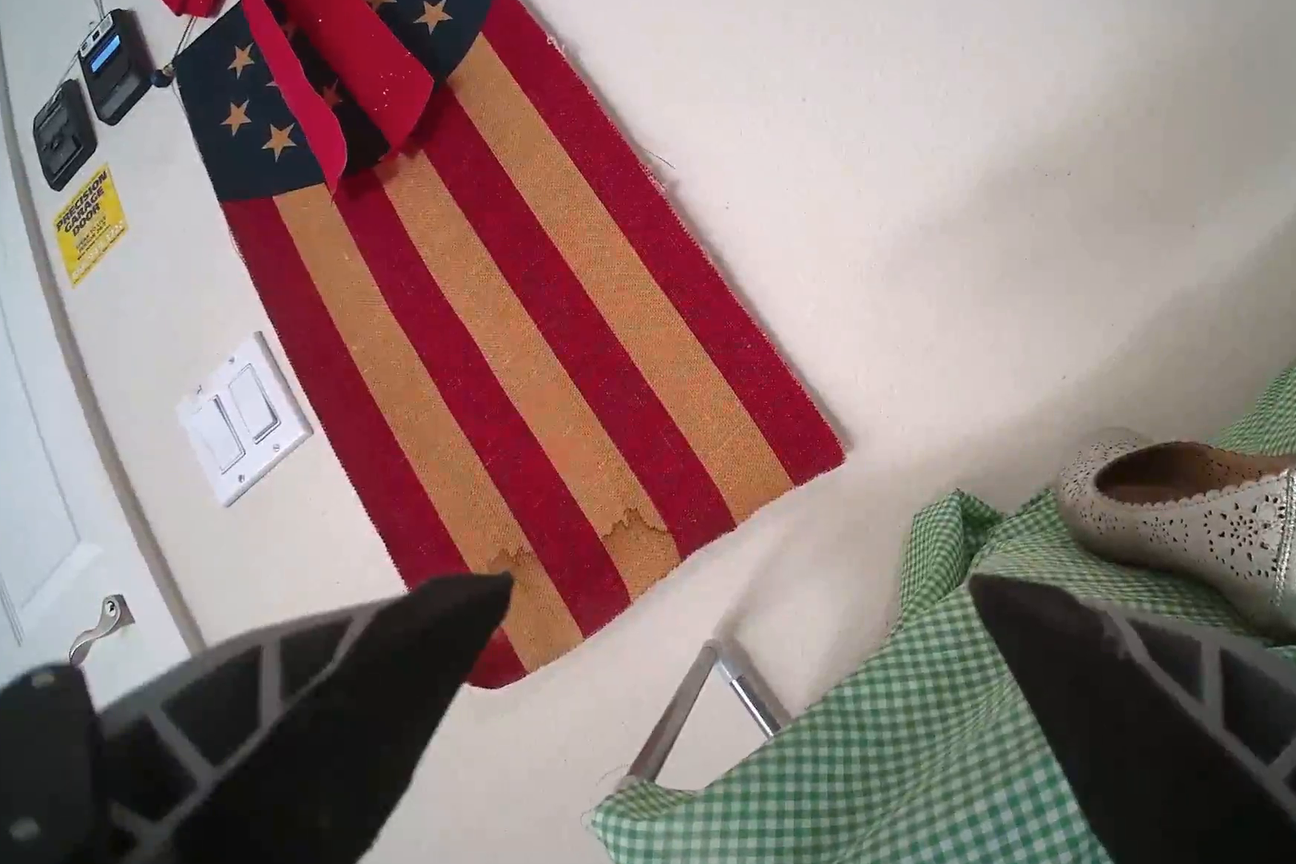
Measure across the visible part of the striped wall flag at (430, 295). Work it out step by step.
True size ≈ 33.5 cm
Opposite edges: (302, 385), (634, 154)
Size in pixels = √((634 − 302)² + (385 − 154)²) = 404 px
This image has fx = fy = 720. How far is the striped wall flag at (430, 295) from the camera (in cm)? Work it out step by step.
Depth = focal length × true size / size in pixels = 720 × 33.5 / 404 = 59.7 cm
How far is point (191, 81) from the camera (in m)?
0.637
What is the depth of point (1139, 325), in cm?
50.7
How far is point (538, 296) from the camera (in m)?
0.563
